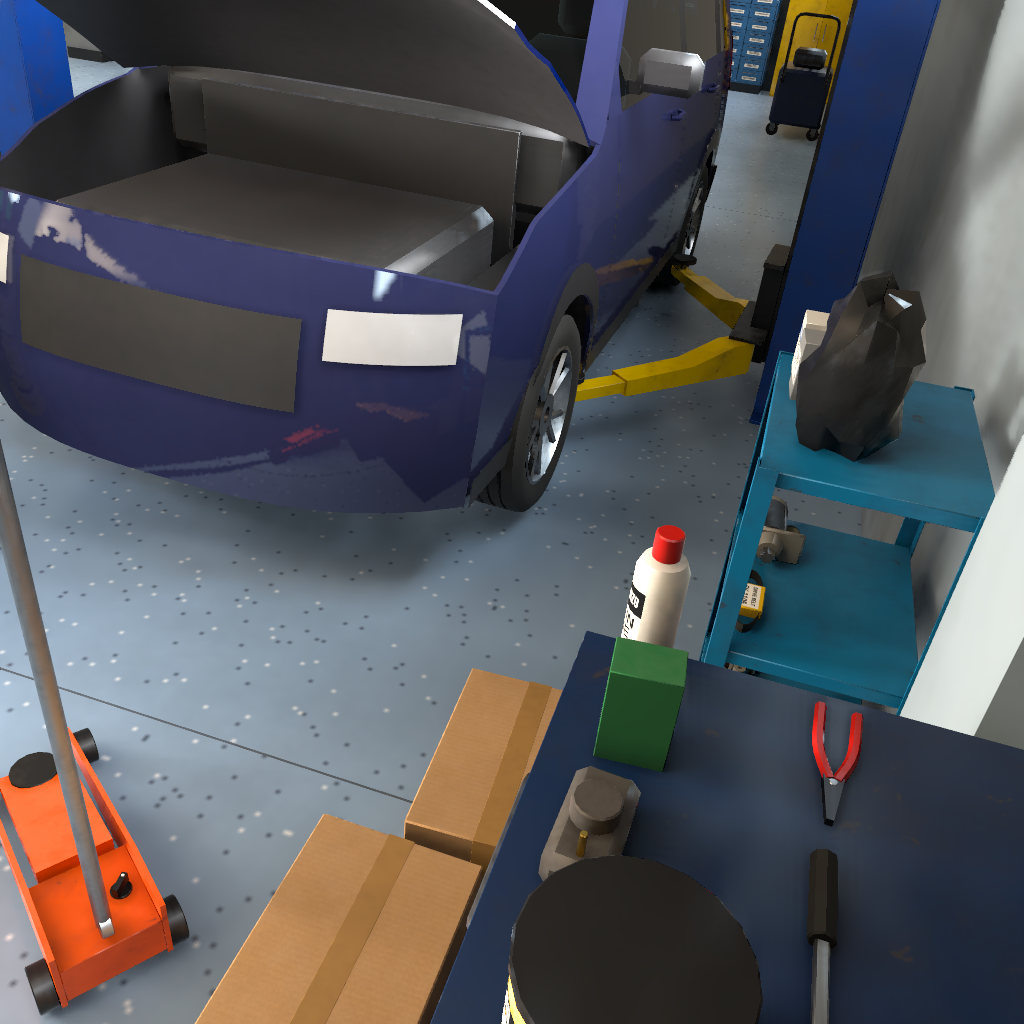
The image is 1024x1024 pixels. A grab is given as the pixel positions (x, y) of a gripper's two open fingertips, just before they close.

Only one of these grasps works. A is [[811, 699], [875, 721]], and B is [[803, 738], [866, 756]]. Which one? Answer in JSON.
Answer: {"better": "B", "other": "slips"}

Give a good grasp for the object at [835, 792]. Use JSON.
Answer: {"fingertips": [[794, 740], [870, 776]]}

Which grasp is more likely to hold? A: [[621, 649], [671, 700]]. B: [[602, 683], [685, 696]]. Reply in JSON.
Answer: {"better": "B", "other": "finger_hits_object"}

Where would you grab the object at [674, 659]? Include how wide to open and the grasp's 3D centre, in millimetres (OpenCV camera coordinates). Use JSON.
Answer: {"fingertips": [[602, 678], [684, 698]], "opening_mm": 90, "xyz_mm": [142, 191, 1022]}

